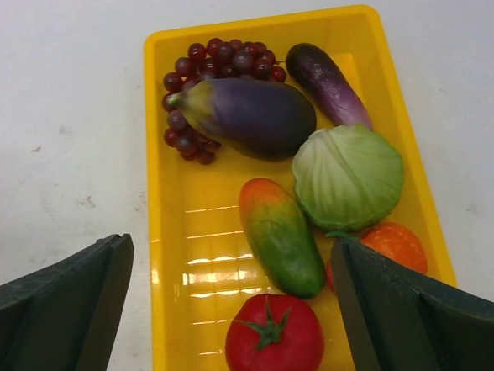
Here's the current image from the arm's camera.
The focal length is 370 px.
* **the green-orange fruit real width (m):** 0.053
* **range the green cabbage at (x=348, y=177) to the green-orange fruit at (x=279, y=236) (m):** 0.075
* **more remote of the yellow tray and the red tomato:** yellow tray
